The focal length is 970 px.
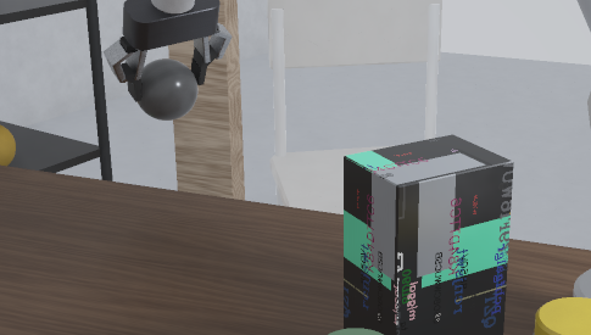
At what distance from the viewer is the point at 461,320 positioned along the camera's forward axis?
0.65 m

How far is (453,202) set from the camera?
61.9cm

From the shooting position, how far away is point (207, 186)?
194.0 cm

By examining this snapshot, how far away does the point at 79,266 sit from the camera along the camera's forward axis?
0.89m

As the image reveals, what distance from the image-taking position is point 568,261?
87.3 cm

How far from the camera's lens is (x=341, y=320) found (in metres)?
0.78

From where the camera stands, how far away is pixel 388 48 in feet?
7.68

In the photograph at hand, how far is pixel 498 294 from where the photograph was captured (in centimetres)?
66.3
